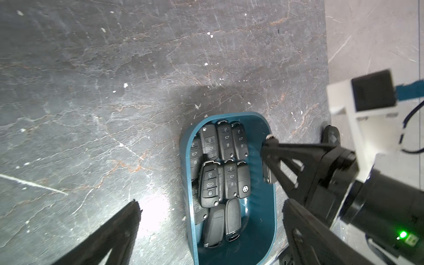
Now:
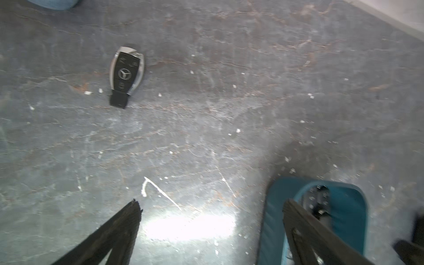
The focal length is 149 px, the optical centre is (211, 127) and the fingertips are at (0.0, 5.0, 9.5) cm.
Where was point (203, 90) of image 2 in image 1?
[52, 38]
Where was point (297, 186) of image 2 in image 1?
[194, 126]
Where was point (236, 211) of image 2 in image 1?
[148, 174]
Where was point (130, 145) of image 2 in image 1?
out of view
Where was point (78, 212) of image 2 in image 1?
out of view
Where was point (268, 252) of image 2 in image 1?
[186, 200]
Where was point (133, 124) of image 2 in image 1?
out of view
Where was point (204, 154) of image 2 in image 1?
[82, 122]
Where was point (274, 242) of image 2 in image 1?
[185, 188]
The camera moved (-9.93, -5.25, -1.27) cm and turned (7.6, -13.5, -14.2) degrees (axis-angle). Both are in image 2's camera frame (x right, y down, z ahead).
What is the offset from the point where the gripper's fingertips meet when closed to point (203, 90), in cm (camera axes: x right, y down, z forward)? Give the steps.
In image 1: (52, 38)
Lens distortion: small
With the camera's turn undone = (52, 38) rotated by (-7.6, 13.5, 14.2) degrees = (137, 51)
Disparity in x = 137 - 203 = -66 px
Pixels from centre = 137 - 211 = -74 px
Depth = (focal length · move right - pixels from centre · move ahead) / disparity = (149 · (-9.93) - (-74) · (-1.27)) / (-66) = (-1479.57 - 93.98) / (-66) = -1573.55 / (-66) = 23.8 cm
Right of the camera ≈ -1.2 cm
Down from the camera ≈ -5.6 cm
Offset = (right, down, depth) - fingertips = (-1.2, -5.6, 23.8) - (0.0, 5.0, 9.5) = (-1.2, -10.6, 14.3) cm
Is that point where the fingertips would close? no
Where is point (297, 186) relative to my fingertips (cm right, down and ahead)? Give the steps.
In image 1: (194, 126)
Lens distortion: small
With the camera's turn undone = (194, 126) rotated by (-7.6, 13.5, 14.2) degrees = (227, 146)
Disparity in x = 227 - 297 = -70 px
Pixels from centre = 227 - 211 = 16 px
Depth = (focal length · move right - pixels from centre · move ahead) / disparity = (149 · (-9.93) - 16 · (-1.27)) / (-70) = (-1479.57 - (-20.32)) / (-70) = -1459.25 / (-70) = 20.8 cm
Right of the camera ≈ 12.0 cm
Down from the camera ≈ 7.8 cm
Offset = (right, down, depth) - fingertips = (12.0, 7.8, 20.8) - (0.0, 5.0, 9.5) = (12.0, 2.8, 11.3) cm
Is that point where the fingertips would close? no
